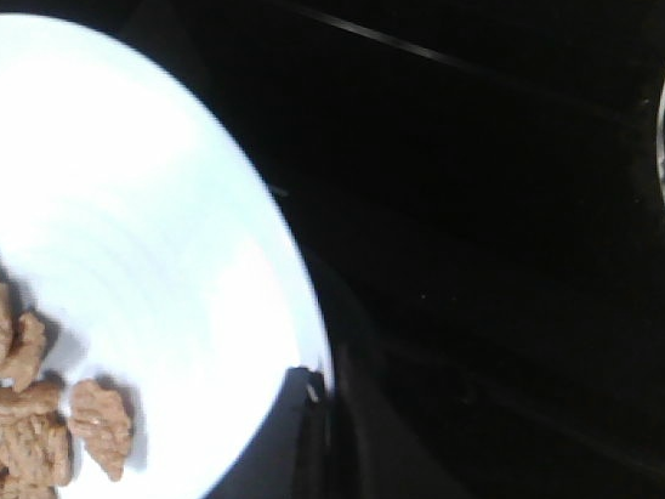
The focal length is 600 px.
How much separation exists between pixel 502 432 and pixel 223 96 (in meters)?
0.156

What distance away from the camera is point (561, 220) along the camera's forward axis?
20.5 centimetres

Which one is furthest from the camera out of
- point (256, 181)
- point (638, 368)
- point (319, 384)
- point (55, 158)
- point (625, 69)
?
point (625, 69)

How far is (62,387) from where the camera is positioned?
0.156 m

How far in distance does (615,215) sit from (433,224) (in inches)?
2.33

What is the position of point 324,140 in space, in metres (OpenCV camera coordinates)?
(-0.003, -0.040, 0.221)

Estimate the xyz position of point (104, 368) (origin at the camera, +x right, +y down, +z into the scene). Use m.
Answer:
(-0.058, 0.030, 0.153)

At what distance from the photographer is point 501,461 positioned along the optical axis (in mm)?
191

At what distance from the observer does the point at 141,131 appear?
138 millimetres

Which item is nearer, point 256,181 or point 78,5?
point 256,181

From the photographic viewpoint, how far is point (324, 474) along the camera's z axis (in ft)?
0.269

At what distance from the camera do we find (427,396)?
0.650 feet

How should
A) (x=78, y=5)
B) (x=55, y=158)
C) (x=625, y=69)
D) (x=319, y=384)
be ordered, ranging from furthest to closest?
(x=78, y=5) → (x=625, y=69) → (x=55, y=158) → (x=319, y=384)

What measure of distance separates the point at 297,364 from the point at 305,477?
0.050 metres

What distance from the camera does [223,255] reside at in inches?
5.36

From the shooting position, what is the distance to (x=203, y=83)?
23.1 centimetres

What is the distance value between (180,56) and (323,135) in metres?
0.068

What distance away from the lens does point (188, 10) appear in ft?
0.785

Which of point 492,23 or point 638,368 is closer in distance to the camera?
point 638,368

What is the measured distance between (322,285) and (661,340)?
0.360 ft

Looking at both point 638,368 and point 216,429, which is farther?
point 638,368

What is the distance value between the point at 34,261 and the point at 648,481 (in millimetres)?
188

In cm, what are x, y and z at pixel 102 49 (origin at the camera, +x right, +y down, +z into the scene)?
(-5.1, -4.4, 13.2)
